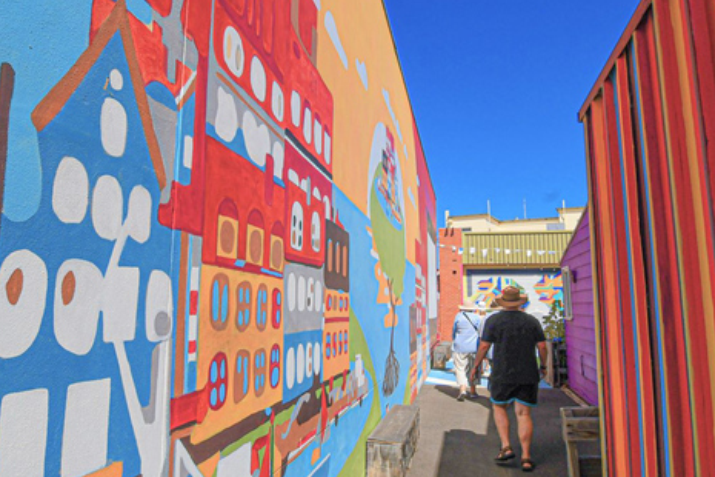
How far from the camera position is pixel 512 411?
27.6 ft

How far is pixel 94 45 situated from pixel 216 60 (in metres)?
0.70

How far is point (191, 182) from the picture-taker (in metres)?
1.83

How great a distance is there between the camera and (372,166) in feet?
18.1

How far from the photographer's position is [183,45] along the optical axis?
1773mm

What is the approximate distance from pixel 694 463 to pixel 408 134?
7681 mm

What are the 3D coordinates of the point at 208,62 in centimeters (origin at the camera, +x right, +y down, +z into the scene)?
(-56, -66, 195)

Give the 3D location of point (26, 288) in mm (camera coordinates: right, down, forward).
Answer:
(-726, 108, 1158)

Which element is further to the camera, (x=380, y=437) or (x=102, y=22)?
(x=380, y=437)

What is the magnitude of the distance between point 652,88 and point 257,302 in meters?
1.79

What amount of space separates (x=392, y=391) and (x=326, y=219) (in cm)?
364

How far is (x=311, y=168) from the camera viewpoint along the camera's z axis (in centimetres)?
328

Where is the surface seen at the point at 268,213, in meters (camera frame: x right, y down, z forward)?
(-0.44, -0.13, 2.56)

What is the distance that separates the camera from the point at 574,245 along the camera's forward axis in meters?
8.25

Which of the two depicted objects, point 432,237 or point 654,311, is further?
point 432,237

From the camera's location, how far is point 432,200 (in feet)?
44.9

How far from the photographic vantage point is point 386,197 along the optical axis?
21.0 ft

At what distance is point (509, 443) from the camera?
5.39 metres

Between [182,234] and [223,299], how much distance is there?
1.31ft

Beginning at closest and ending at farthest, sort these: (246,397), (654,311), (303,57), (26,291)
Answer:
(26,291)
(654,311)
(246,397)
(303,57)

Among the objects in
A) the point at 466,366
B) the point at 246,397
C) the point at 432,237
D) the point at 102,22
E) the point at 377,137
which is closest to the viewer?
the point at 102,22

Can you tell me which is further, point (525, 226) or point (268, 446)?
point (525, 226)

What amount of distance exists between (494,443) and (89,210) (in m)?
5.85
